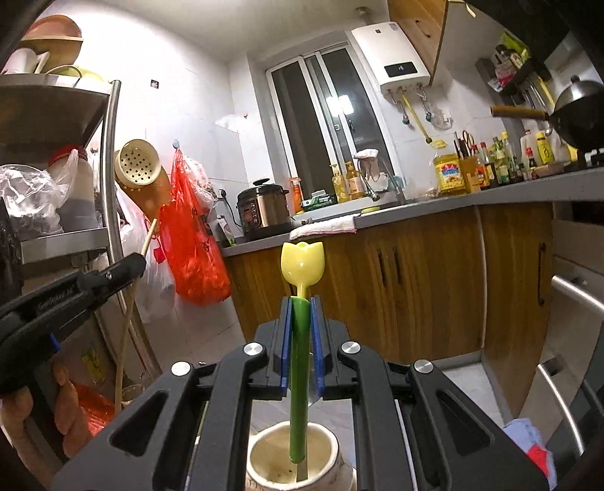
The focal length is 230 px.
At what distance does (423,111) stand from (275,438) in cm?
162.8

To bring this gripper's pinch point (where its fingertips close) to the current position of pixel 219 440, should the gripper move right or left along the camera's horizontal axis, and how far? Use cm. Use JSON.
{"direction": "left", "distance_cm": 2.1}

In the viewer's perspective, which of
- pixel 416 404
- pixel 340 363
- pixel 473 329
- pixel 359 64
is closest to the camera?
pixel 416 404

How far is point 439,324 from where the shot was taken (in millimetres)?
815

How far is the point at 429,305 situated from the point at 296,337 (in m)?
0.908

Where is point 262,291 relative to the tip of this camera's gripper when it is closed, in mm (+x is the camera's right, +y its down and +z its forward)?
(-180, 172, 973)

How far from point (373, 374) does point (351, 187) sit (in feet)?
4.891

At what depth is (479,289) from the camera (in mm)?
730

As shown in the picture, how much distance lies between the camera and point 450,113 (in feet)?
3.454

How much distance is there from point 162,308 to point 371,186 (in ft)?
3.626

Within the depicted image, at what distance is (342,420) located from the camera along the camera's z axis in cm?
76.5

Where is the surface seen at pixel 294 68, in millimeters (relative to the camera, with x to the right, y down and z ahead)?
(-39, -1527, 1543)

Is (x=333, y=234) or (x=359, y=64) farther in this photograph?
(x=359, y=64)

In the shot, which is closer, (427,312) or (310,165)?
(427,312)

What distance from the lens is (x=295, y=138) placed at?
1651 mm

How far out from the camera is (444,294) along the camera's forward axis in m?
0.794

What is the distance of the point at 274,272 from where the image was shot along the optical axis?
1059 millimetres

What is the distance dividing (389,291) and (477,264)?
1.295 feet

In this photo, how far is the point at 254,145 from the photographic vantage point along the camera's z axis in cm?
147.0

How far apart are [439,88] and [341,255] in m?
1.299

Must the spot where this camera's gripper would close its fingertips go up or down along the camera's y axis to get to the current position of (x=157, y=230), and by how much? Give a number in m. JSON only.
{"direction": "up", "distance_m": 0.098}

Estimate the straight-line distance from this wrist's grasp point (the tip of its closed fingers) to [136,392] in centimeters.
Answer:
49.1

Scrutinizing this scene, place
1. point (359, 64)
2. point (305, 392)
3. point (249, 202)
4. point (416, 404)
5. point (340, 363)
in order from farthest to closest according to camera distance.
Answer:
point (359, 64) → point (249, 202) → point (305, 392) → point (340, 363) → point (416, 404)

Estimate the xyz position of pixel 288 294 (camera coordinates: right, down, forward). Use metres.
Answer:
(-0.049, 0.213, 1.050)

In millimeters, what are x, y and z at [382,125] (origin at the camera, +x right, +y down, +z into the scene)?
(592, -868, 1405)

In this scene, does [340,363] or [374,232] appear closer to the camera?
[340,363]

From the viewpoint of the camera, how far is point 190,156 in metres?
1.065
